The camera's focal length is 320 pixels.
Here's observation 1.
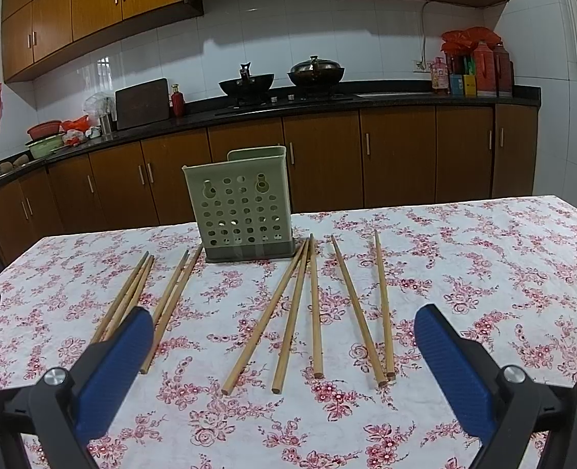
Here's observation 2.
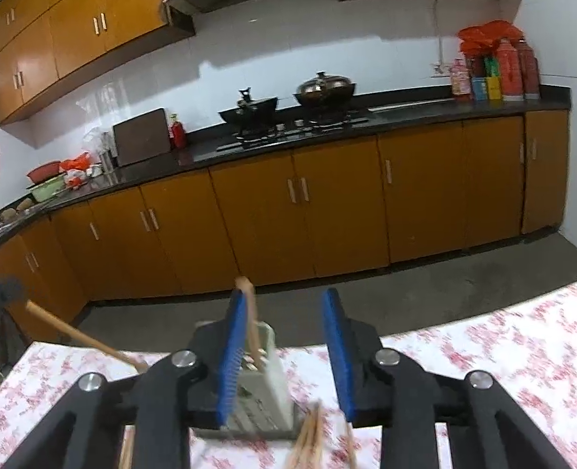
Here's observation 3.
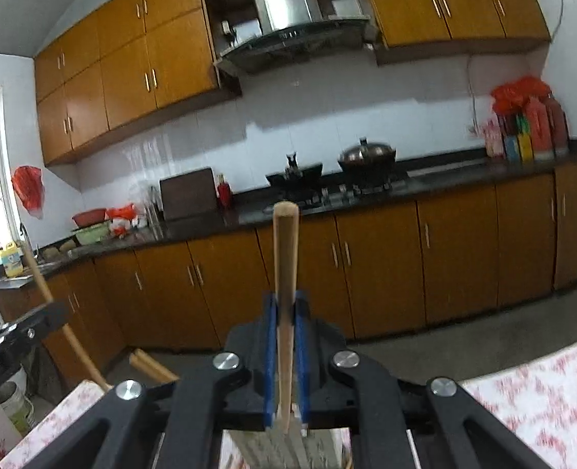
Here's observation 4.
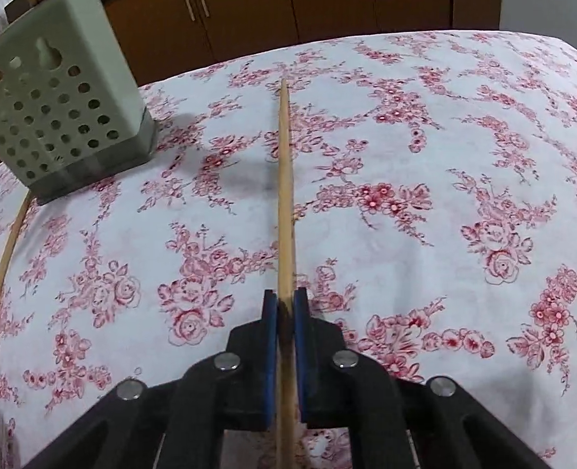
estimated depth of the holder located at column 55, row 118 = 0.16 m.
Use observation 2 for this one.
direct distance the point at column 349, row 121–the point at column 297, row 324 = 0.99 m.
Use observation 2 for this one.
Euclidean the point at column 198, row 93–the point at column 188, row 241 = 0.92 m.
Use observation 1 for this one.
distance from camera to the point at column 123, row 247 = 0.51 m.
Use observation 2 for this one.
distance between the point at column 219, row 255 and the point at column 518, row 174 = 1.60 m.
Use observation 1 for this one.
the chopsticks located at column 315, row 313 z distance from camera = 0.32 m.
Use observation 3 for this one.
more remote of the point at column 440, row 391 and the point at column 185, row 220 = The point at column 185, row 220.
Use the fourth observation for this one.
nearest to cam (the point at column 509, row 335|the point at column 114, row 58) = The point at column 509, row 335.
